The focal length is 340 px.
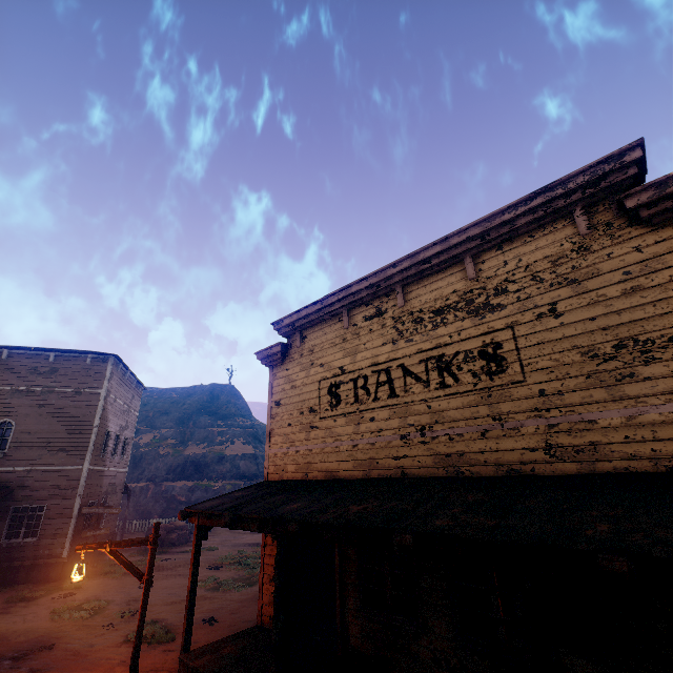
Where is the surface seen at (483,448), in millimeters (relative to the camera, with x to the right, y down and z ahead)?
(2534, 1934, 5812)

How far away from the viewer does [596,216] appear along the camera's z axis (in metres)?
5.56

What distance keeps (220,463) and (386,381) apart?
125 ft

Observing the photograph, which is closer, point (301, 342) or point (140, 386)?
point (301, 342)

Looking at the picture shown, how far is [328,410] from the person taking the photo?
8.57 meters

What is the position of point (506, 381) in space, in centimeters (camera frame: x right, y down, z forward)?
(296, 78, 586)

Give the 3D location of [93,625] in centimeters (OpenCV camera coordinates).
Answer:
(-800, 949, 1106)

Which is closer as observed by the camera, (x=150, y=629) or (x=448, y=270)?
(x=448, y=270)

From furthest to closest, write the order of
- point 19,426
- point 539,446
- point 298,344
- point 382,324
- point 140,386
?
point 140,386 > point 19,426 > point 298,344 > point 382,324 > point 539,446

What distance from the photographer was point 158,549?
22.1m

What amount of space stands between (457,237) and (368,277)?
7.52 ft

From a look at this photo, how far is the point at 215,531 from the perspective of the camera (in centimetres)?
2825

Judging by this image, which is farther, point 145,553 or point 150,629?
point 145,553

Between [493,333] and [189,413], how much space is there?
59.4 m

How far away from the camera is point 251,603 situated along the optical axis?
41.4ft

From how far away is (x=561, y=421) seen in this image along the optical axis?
16.9 ft

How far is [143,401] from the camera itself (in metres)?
59.8

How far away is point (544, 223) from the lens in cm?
606

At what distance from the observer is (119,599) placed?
13.3m

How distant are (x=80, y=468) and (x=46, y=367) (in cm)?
594

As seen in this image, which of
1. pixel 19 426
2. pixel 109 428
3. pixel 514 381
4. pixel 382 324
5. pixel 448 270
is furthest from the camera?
pixel 109 428

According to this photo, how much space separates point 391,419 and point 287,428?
11.6 ft

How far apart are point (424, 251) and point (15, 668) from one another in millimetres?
14572
